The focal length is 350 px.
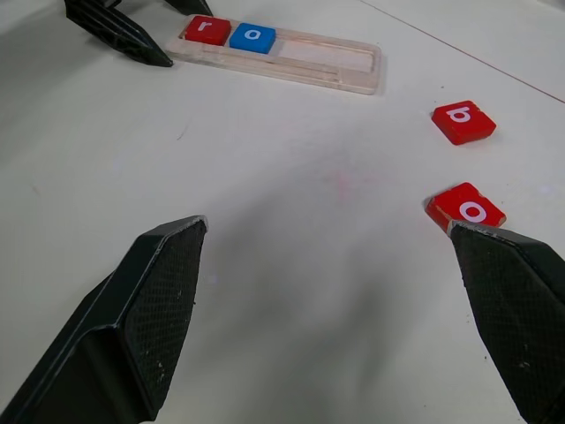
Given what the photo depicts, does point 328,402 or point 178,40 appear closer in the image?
point 328,402

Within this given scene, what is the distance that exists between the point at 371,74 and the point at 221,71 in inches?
4.98

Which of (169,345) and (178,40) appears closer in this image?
(169,345)

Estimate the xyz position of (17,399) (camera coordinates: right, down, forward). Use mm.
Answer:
(-38, 27, 50)

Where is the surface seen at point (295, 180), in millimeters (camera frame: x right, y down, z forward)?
(11, -20, 223)

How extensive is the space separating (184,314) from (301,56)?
0.897ft

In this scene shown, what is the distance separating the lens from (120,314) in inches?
2.29

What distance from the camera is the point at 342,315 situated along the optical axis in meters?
0.17

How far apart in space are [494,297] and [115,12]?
1.009ft

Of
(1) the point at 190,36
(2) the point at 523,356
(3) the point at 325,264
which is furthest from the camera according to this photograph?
(1) the point at 190,36

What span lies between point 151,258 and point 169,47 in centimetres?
27.1

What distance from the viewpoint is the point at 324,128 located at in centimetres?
25.3

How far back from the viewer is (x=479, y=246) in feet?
0.28

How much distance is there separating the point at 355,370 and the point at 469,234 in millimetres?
92

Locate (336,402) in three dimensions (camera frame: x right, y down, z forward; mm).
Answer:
(25, 81, 147)

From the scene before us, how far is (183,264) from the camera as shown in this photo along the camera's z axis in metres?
0.09

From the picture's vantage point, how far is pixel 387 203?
0.707 feet

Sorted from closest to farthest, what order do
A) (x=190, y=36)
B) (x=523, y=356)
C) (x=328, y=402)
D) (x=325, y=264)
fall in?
(x=523, y=356) < (x=328, y=402) < (x=325, y=264) < (x=190, y=36)

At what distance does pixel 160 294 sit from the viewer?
0.07 m

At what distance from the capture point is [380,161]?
0.24 metres

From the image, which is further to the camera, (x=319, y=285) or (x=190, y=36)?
(x=190, y=36)

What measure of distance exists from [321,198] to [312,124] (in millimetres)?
68

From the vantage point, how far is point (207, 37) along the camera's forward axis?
28.8 centimetres
